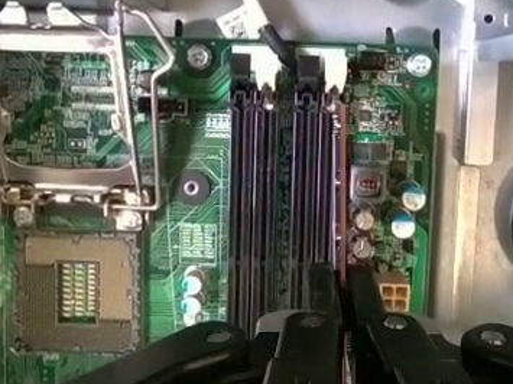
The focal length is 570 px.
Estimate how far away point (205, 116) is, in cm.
18.9
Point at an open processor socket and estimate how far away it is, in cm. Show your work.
Pixel: (68, 288)
Edge pixels: (20, 293), (138, 293)
Size in the image = 138 − 20 = 118 px
Actual size ≈ 3.9 cm
Depth = focal length × actual size / size in the image = 570 × 3.9 / 118 = 18.8 cm
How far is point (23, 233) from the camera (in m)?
0.189
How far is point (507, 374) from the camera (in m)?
0.101
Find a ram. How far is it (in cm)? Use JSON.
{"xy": [341, 207], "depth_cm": 18.1}
